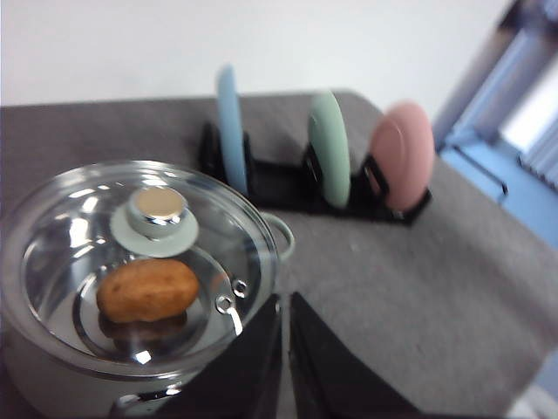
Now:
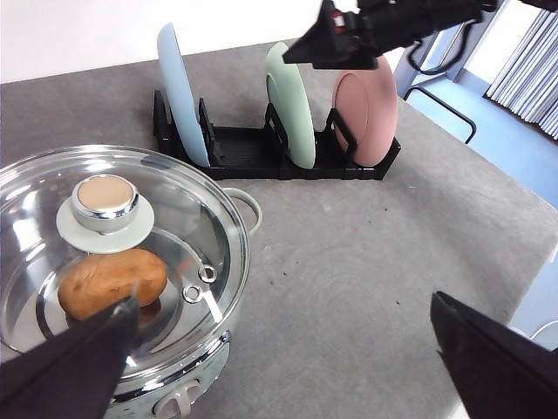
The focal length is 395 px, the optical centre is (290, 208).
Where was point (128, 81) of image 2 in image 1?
[180, 112]
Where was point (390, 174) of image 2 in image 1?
[418, 221]
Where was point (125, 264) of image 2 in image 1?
[163, 273]
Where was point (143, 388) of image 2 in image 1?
[166, 390]
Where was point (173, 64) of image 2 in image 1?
[227, 98]
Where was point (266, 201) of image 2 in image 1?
[296, 233]
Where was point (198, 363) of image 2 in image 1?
hidden
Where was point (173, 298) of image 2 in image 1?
[199, 314]
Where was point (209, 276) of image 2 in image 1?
[241, 291]
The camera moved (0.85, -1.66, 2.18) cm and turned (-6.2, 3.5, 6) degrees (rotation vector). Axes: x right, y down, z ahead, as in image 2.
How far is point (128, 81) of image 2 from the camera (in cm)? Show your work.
In image 1: (180, 112)
Lens distortion: small
Without the rotation = (180, 112) rotated by (6.2, -3.5, -6) degrees = (137, 77)
Disparity in x = 137 − 128 = 9 px, too small to triangulate
Estimated depth ≈ 74.8 cm
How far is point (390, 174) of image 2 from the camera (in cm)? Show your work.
In image 1: (418, 221)
Lens distortion: small
Without the rotation = (418, 221) rotated by (6.2, -3.5, -6) degrees = (391, 166)
Disparity in y = 166 − 174 = -8 px, too small to triangulate
Estimated depth ≈ 77.7 cm
